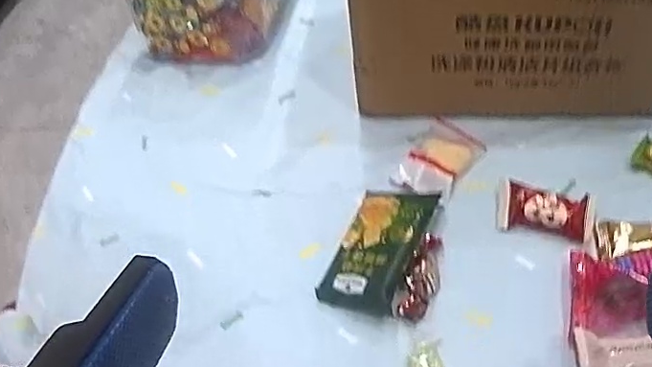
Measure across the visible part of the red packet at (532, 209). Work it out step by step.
Real size ≈ 6.1 cm
Endpoints: (498, 203), (591, 220)
Size in the image = sqrt((591 - 498)^2 + (220 - 203)^2) = 95 px
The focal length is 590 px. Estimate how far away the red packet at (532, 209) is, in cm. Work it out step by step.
Distance = focal length * real size / size in the image = 590 * 6.1 / 95 = 37.9 cm
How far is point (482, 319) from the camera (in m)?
0.319
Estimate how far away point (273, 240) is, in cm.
35.9
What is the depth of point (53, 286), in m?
0.328
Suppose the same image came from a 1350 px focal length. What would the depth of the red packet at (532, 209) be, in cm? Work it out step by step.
Distance = focal length * real size / size in the image = 1350 * 6.1 / 95 = 86.7 cm
